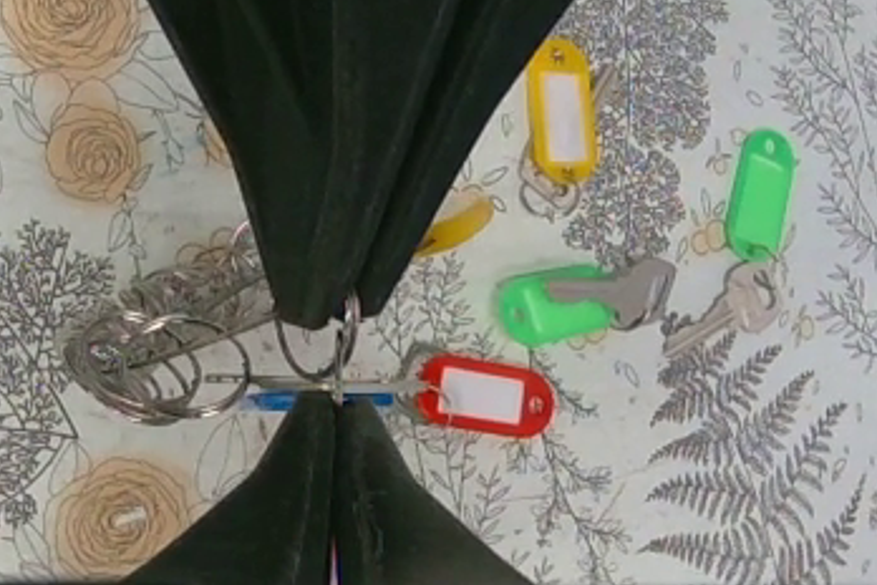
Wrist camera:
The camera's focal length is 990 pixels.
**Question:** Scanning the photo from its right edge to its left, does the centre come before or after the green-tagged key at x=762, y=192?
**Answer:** After.

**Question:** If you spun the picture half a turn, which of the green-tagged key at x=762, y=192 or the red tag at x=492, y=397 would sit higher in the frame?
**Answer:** The red tag.

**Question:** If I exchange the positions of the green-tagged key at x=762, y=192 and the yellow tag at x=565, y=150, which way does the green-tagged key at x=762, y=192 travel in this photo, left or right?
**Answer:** Left.

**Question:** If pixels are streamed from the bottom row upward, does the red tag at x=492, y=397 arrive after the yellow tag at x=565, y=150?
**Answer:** No.

